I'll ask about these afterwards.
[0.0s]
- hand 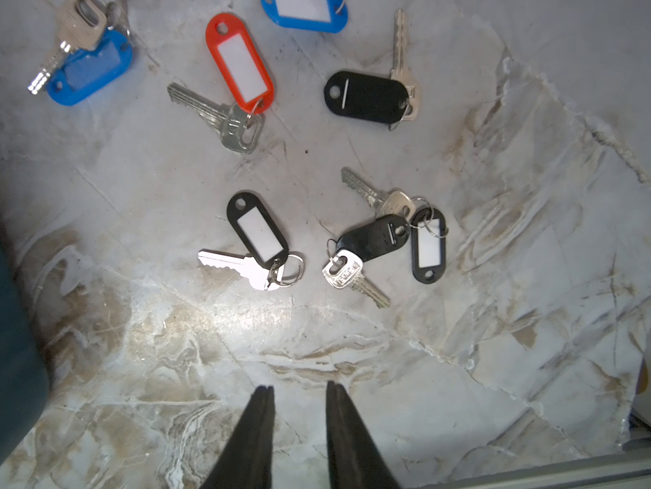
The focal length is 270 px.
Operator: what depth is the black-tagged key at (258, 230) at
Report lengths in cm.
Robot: 16.2cm
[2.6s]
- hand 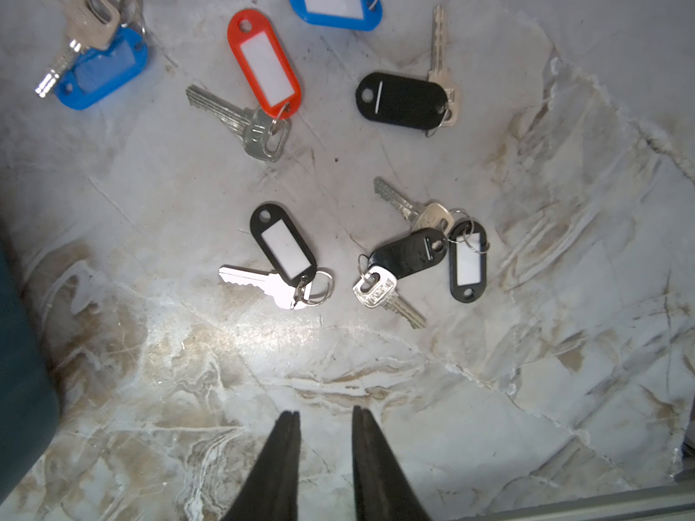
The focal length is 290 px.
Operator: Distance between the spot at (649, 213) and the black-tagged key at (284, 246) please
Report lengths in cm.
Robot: 22.9cm
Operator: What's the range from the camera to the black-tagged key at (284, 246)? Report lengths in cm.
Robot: 16.1cm
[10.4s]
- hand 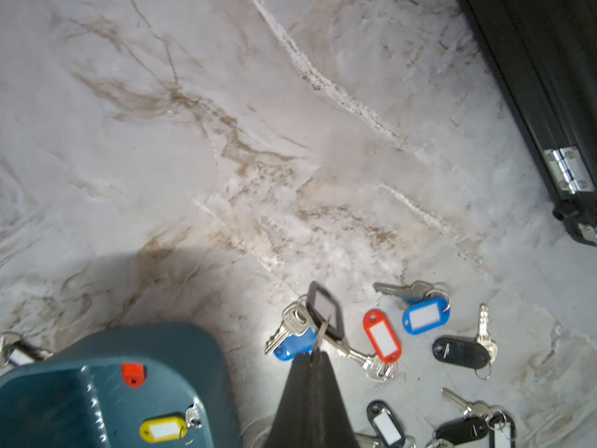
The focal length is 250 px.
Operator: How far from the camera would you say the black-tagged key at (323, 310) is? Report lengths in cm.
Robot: 22.4cm
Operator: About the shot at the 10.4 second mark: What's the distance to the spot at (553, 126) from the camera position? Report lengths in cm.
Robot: 15.6cm
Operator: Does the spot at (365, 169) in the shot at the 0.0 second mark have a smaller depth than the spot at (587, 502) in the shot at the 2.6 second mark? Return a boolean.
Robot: true
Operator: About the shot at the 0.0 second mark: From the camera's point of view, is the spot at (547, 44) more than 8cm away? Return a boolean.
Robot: true
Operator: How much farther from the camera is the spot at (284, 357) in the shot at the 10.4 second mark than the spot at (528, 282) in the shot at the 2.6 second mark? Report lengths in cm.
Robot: 3.2cm
